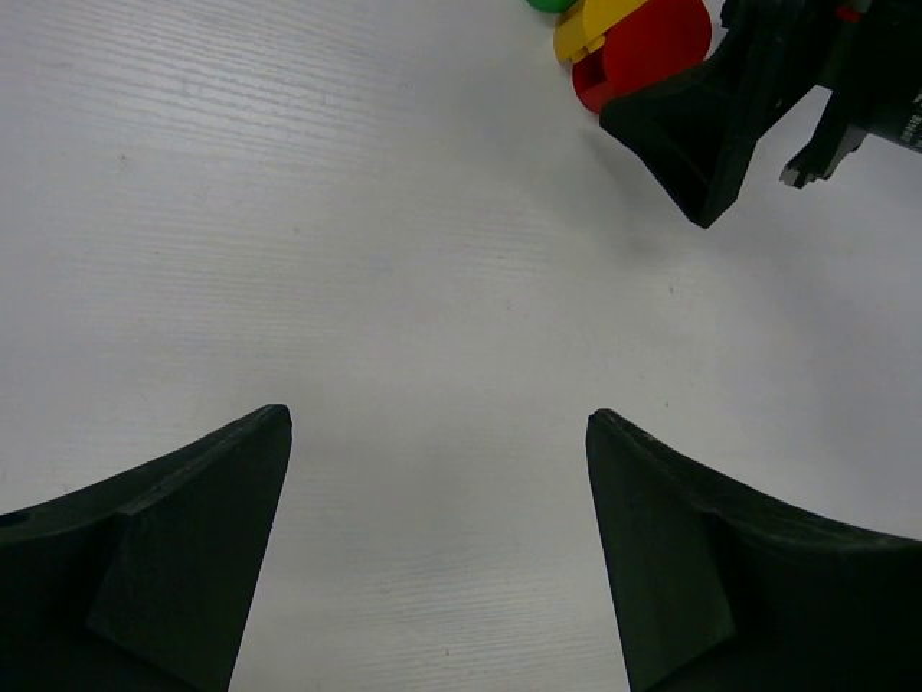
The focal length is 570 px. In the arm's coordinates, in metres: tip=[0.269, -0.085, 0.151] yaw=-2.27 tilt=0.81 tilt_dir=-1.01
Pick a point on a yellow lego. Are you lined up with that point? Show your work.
Yellow lego: at (581, 29)
Going straight down, the gripper lands at: (360, 356)
Gap right in the picture ≈ 0.097 m
Gap up in the picture ≈ 0.152 m
Picture right, in the arm's axes = (cos(yaw), sin(yaw)) = (cos(-2.27), sin(-2.27)) = (-0.644, -0.765)
Picture up, in the arm's axes = (-sin(yaw), cos(yaw)) = (0.765, -0.644)
Move = gap right × picture right + gap up × picture up = 0.097 × (-0.644, -0.765) + 0.152 × (0.765, -0.644) = (0.054, -0.172) m
New position = tip + move = (0.269, -0.085) + (0.054, -0.172) = (0.323, -0.257) m
Distance to move = √(0.054² + (-0.172)²) = 0.180 m
Lined up (within 0.02 m)? 0.180 ≥ 0.02, so no
